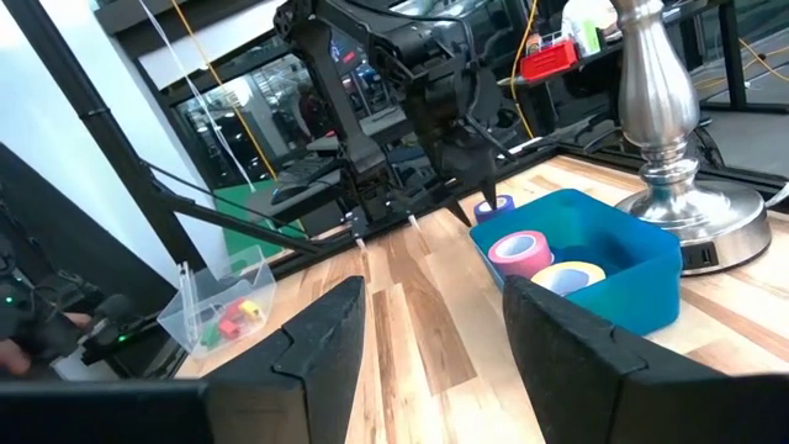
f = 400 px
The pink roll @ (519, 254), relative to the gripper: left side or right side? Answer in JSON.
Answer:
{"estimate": "right"}
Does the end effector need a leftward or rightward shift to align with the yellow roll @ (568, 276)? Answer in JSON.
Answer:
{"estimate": "right"}
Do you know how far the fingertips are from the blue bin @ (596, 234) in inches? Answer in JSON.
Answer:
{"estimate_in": 14.2}
